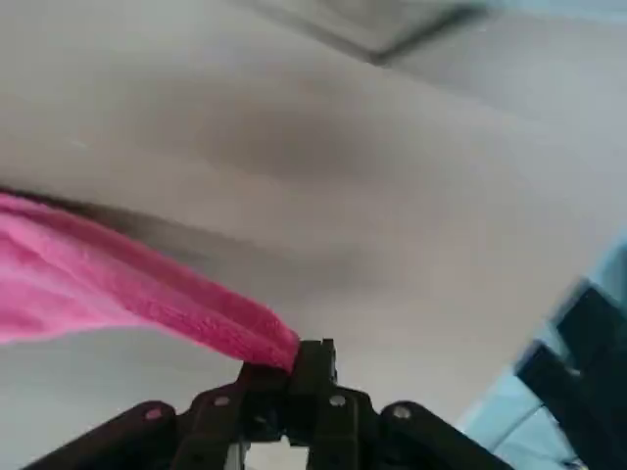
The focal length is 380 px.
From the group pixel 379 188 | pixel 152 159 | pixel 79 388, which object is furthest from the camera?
pixel 79 388

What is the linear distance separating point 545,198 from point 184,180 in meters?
0.216

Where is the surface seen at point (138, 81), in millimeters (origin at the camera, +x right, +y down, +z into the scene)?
(-81, -72, 171)

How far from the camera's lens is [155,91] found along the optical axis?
174 mm

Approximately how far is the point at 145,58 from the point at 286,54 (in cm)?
6.3

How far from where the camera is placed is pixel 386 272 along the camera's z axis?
0.806 feet

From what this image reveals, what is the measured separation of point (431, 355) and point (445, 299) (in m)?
0.056

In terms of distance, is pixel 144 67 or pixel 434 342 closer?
pixel 144 67

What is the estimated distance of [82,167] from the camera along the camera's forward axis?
185 mm

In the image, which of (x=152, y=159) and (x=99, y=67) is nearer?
(x=99, y=67)

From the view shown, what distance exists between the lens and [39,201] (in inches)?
7.46

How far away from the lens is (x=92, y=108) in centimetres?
17.3

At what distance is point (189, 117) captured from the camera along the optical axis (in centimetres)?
18.2

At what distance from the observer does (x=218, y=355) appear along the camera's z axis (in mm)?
259

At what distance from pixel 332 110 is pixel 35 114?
0.138 metres

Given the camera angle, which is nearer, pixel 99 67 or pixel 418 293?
pixel 99 67

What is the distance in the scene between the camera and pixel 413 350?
28.5cm

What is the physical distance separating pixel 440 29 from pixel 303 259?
0.141 metres

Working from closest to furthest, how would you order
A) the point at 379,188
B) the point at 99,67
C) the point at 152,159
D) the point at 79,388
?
the point at 99,67, the point at 152,159, the point at 379,188, the point at 79,388

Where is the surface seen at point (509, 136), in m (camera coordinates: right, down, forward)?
(0.109, -0.058, 0.212)

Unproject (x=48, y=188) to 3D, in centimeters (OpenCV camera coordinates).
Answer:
(-13.4, -2.5, 18.8)

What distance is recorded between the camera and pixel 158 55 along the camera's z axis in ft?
0.548

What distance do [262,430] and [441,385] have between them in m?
0.239
